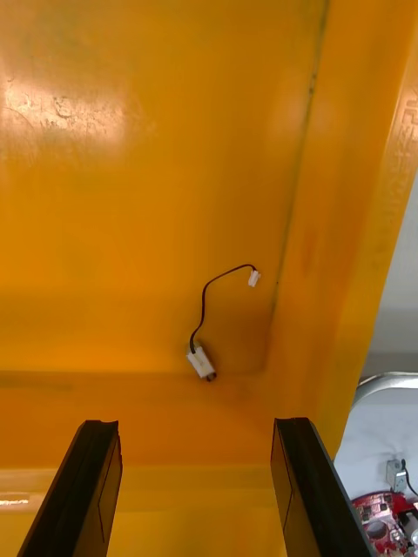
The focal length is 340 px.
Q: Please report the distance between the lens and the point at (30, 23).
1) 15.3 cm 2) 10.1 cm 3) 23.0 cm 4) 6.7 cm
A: 1
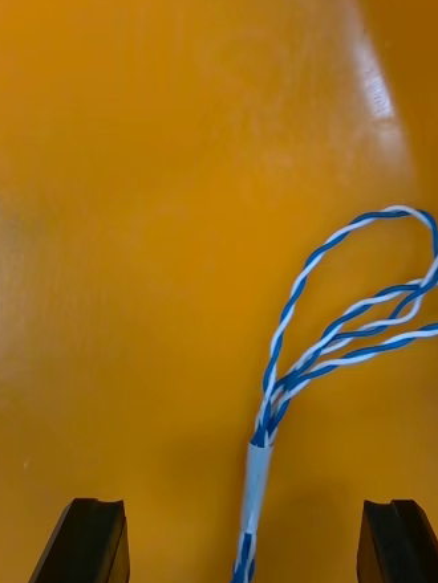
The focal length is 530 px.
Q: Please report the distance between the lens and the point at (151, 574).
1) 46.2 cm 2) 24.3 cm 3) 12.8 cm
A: 3
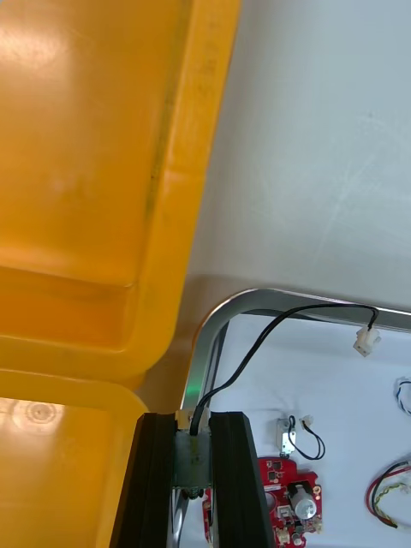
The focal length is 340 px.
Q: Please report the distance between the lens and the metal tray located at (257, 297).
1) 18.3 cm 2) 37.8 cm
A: 1
